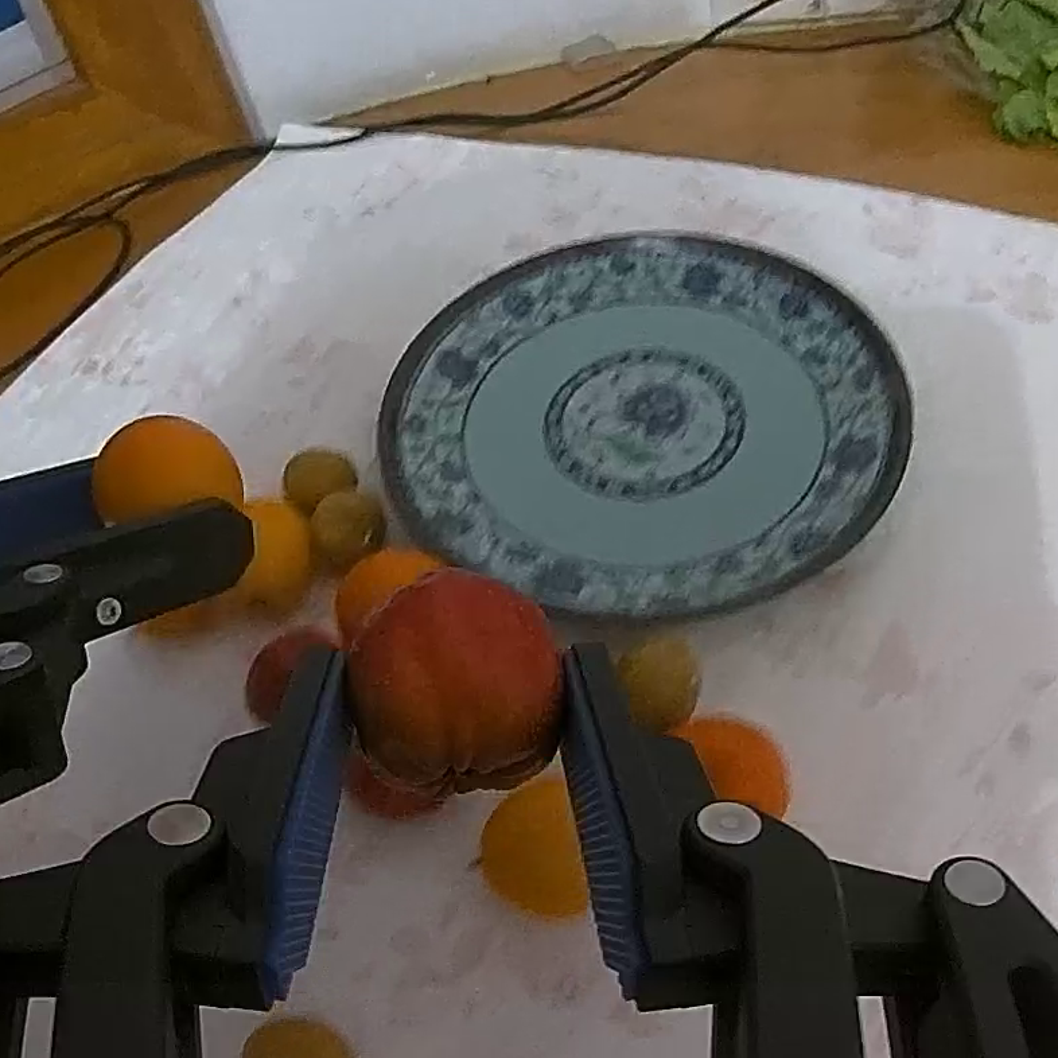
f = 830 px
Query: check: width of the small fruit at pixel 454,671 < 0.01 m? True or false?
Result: false
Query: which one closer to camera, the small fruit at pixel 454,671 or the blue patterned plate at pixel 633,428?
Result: I'd say the small fruit.
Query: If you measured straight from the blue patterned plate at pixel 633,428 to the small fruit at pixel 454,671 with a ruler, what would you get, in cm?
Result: approx 17.9 cm
